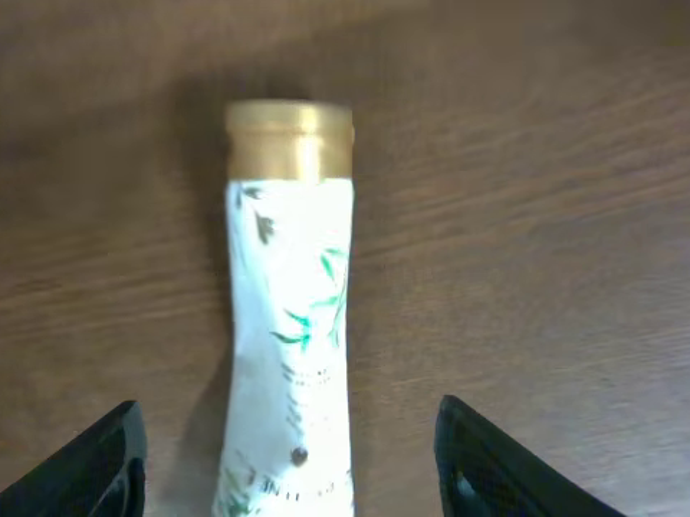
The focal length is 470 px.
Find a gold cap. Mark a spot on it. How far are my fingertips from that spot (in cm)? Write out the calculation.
Where the fingertips would meet: at (288, 424), depth ≈ 9.5 cm
Gold cap: at (291, 140), depth ≈ 15.8 cm
Forward = object depth - fingertip depth = 15.8 - 9.5 = 6.3 cm
Right of the fingertips ≈ 0.0 cm
Down from the fingertips ≈ -7.4 cm
Distance = √(forward² + right² + down²) = √(6.3² + 0.0² + (-7.4)²) = 9.7 cm
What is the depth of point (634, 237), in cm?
19.4
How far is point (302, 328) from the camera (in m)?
0.17
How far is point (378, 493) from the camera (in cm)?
21.7
